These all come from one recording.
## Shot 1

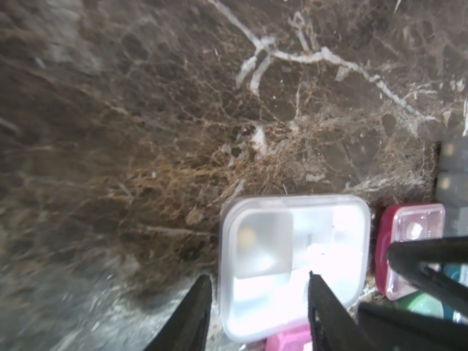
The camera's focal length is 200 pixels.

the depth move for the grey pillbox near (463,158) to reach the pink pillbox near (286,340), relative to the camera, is closer
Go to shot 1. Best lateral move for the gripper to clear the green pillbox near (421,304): left.
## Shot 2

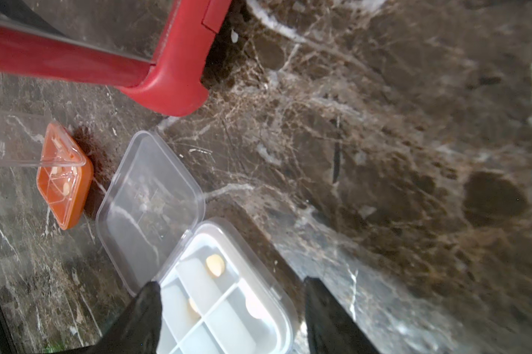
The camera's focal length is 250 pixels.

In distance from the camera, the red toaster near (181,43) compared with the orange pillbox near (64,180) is closer.
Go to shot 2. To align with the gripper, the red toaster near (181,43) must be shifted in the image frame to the right.
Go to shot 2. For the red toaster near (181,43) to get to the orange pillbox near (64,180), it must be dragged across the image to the left.
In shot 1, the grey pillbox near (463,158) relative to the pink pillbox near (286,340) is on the right.
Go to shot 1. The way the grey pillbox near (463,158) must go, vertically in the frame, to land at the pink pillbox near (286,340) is down.
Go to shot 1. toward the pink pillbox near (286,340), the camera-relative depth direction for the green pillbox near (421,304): closer
